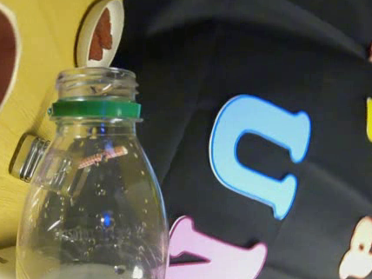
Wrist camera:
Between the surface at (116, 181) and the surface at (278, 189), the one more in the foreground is the surface at (116, 181).
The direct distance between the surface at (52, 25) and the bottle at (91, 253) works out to 44.4 centimetres.
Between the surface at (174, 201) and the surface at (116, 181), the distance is 58.9 centimetres.
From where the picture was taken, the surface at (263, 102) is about 80.0 centimetres away.
